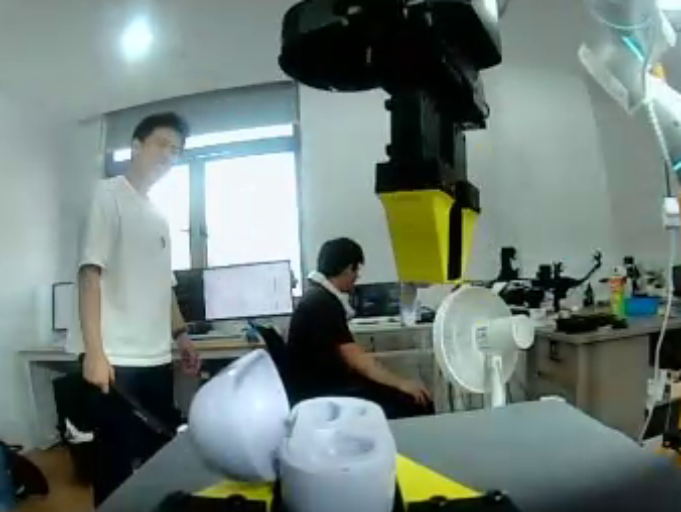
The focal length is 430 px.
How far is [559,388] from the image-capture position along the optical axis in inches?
59.15

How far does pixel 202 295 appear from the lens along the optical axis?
8.430 ft

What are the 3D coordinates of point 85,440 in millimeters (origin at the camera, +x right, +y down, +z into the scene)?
(-1304, 907, 1724)

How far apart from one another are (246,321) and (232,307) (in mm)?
126

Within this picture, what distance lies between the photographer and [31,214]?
2400 mm

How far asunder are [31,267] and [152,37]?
1.72m

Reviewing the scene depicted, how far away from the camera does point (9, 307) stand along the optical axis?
2092mm

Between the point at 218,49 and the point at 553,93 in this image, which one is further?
the point at 553,93

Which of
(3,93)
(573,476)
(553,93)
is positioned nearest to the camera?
(573,476)

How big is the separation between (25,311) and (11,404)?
63.1cm

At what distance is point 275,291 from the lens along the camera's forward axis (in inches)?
100.93

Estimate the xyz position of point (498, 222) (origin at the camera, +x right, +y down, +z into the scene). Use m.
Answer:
(1.094, -0.245, 2.801)

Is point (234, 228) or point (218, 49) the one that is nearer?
point (218, 49)

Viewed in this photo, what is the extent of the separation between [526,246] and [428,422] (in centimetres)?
243.7

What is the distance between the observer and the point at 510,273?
2.02 meters

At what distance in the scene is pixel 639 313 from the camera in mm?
1665

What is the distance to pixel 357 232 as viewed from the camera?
2908 millimetres

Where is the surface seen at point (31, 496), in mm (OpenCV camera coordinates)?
(-1580, 1172, 1458)

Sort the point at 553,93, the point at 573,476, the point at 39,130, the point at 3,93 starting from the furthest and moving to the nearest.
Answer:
the point at 553,93
the point at 39,130
the point at 3,93
the point at 573,476

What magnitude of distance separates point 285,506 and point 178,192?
3308 millimetres

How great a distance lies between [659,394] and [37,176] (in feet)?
12.77

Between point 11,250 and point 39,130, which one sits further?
point 39,130

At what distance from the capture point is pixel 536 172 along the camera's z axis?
279.1 cm
